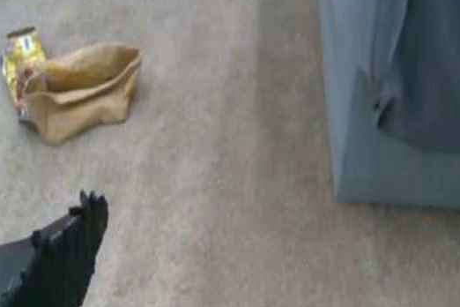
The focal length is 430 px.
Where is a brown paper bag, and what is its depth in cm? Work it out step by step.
Position in the image: (84, 89)
Opposite edges: (28, 111), (139, 71)
Apparent size = √((139 - 28)² + (111 - 71)²) = 118 px
Real size ≈ 17.4 cm
Distance = focal length × real size / apparent size = 430 × 17.4 / 118 = 63.4 cm
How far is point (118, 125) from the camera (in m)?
0.690
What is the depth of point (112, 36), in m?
0.826
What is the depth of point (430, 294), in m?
0.526
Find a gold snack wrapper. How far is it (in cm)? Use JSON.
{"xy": [22, 58], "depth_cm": 75.3}
